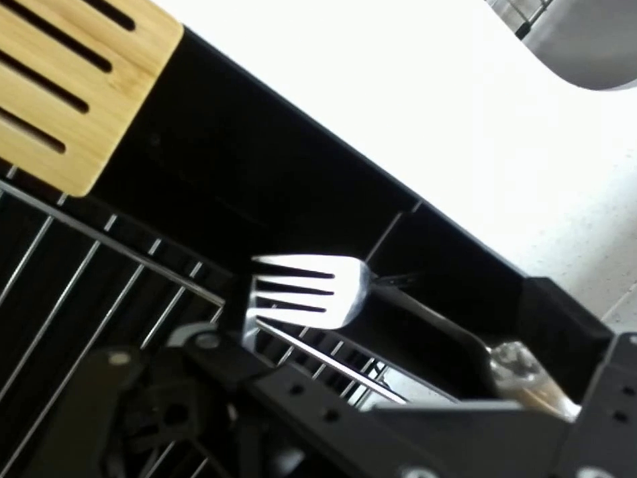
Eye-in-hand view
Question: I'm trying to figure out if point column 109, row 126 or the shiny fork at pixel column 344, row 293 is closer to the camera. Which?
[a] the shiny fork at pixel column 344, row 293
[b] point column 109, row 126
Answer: b

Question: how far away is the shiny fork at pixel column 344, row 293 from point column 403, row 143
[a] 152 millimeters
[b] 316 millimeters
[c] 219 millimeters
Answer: c

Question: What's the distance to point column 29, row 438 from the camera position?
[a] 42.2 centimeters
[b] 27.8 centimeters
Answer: b

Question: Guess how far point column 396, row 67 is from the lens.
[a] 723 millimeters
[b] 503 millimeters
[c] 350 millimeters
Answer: c

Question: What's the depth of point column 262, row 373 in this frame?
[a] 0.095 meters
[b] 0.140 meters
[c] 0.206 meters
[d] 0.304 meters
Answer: a

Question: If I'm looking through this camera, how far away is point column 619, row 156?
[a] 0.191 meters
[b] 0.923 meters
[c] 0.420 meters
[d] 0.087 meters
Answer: c

